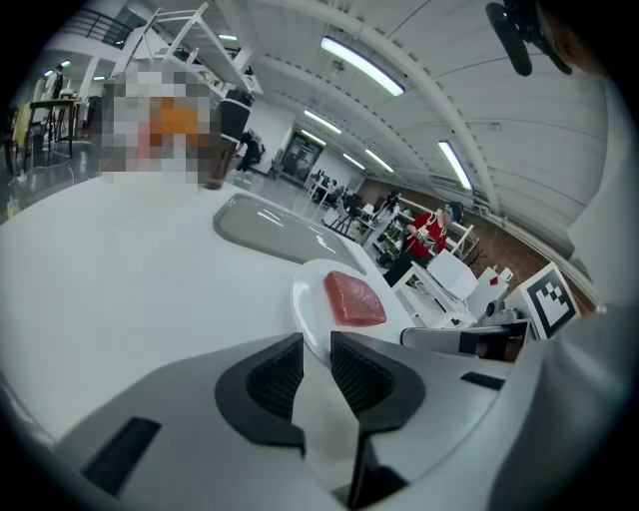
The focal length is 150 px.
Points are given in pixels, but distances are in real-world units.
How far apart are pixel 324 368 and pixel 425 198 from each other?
5.363 metres

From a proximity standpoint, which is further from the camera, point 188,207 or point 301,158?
point 301,158

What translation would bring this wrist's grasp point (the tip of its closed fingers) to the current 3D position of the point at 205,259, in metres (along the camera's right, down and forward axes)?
(-0.151, -0.049, 0.053)

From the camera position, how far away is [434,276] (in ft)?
3.544

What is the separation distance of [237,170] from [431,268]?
5.095 metres

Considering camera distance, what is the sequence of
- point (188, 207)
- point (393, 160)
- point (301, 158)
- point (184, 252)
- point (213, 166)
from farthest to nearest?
point (301, 158) > point (393, 160) > point (213, 166) > point (188, 207) > point (184, 252)

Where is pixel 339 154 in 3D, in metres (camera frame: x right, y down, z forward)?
(0.774, -3.818, 4.942)

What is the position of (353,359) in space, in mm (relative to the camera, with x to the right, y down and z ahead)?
(20, 58, 74)

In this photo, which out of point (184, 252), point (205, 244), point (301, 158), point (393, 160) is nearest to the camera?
point (184, 252)

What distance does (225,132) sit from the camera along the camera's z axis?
24.9cm

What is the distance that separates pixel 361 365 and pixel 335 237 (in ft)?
1.570

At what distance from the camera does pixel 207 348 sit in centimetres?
9.5

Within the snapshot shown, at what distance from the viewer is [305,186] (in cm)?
547.7

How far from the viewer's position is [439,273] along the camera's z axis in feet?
3.444

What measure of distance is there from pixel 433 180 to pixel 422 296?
12.594 feet

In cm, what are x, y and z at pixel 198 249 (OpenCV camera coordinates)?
(-16.1, -1.0, 16.9)

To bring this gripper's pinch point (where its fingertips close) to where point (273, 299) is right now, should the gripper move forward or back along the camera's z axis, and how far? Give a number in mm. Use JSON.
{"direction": "forward", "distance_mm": 67}

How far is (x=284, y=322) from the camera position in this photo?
158 mm

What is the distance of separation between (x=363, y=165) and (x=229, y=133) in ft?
19.244

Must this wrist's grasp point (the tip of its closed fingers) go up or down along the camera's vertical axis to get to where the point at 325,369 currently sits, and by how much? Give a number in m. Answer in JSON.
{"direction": "down", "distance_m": 0.059}

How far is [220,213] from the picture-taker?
0.811 ft

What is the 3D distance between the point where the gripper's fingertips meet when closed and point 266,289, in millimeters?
105

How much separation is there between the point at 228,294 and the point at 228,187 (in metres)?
0.395

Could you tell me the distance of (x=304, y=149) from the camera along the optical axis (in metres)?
4.976

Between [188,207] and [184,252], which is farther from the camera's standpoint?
[188,207]

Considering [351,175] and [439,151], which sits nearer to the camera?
[439,151]

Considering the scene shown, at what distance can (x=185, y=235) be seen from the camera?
0.172 metres
